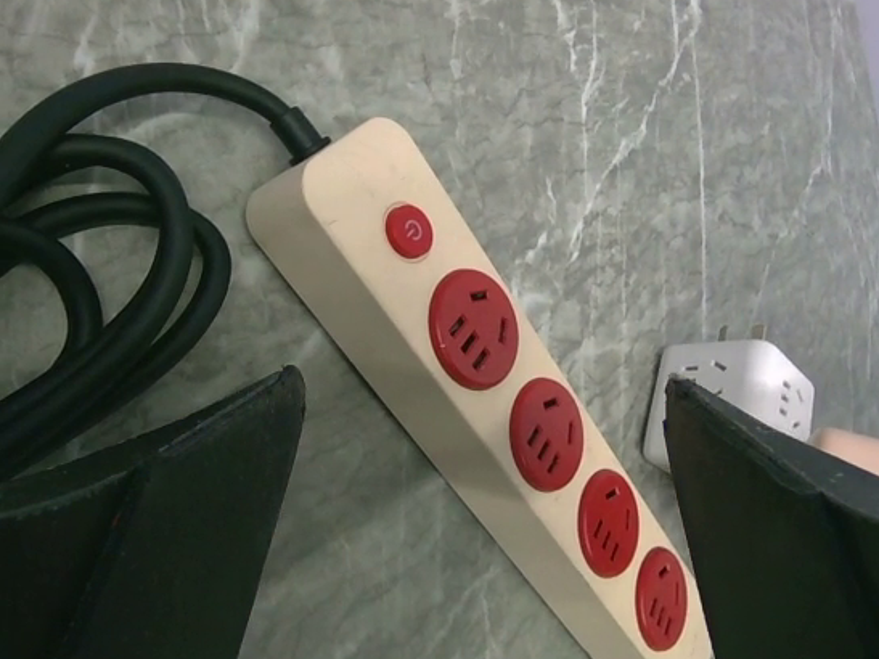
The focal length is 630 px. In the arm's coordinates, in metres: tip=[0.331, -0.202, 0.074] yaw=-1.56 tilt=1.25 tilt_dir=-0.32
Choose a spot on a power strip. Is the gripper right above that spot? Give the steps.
Power strip: at (360, 229)
Going straight down, the gripper lands at: (349, 404)
Error right in the picture ≈ -0.020 m
Error up in the picture ≈ 0.043 m
Picture right, in the arm's axes = (cos(yaw), sin(yaw)) = (cos(-1.56), sin(-1.56)) = (0.011, -1.000)
Picture up, in the arm's axes = (-sin(yaw), cos(yaw)) = (1.000, 0.011)
Move = error right · picture right + error up · picture up = -0.020 · (0.011, -1.000) + 0.043 · (1.000, 0.011) = (0.043, 0.020) m
New position = tip + move = (0.331, -0.202) + (0.043, 0.020) = (0.374, -0.182) m
Distance to move = √(0.043² + 0.020²) = 0.047 m
Lined up (within 0.02 m)? 0.047 ≥ 0.02, so no
